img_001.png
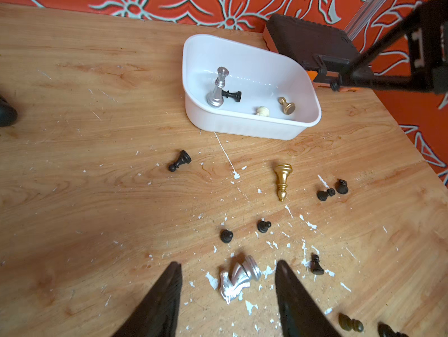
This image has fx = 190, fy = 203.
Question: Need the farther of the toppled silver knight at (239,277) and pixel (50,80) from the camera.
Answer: pixel (50,80)

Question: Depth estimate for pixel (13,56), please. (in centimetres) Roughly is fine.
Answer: approximately 28 centimeters

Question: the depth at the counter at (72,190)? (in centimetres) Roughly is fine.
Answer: approximately 23 centimeters

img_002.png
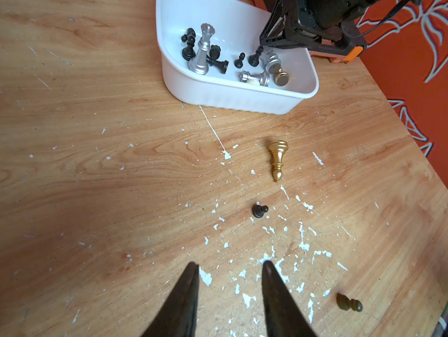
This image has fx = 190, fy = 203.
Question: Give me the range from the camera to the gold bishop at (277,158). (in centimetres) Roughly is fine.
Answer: approximately 28 centimeters

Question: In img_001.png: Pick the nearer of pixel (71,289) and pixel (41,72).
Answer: pixel (71,289)

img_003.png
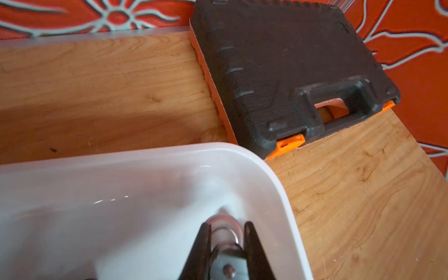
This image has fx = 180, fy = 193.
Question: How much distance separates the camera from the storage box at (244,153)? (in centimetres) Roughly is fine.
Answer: approximately 13 centimeters

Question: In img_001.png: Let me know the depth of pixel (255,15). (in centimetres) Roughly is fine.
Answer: approximately 49 centimeters

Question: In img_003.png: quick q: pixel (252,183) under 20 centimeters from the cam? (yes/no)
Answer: yes

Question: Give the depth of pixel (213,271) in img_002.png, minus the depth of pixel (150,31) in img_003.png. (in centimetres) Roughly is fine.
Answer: -4 centimeters

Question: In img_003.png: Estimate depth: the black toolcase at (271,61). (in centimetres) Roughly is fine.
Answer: approximately 19 centimeters

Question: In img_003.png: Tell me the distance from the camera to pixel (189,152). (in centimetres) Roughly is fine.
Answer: approximately 12 centimeters

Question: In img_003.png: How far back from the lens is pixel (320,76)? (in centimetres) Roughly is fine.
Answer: approximately 20 centimeters

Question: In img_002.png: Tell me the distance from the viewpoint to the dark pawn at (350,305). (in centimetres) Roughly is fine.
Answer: approximately 24 centimeters

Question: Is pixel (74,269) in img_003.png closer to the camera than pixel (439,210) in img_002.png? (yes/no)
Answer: yes

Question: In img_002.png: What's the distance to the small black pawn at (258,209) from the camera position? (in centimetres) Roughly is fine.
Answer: approximately 24 centimeters

